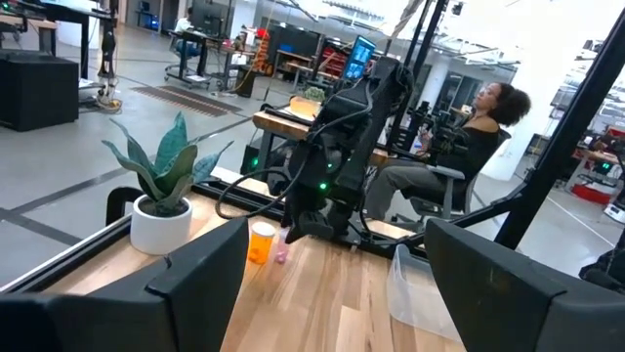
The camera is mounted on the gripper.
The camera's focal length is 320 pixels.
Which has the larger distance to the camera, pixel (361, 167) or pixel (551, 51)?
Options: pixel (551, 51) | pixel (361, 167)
pixel (551, 51)
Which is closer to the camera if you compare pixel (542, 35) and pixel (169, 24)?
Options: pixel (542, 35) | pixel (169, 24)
pixel (542, 35)
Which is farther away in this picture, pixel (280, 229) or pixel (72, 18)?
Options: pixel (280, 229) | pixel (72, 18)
pixel (72, 18)
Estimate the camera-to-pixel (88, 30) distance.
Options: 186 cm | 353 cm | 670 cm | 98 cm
353 cm
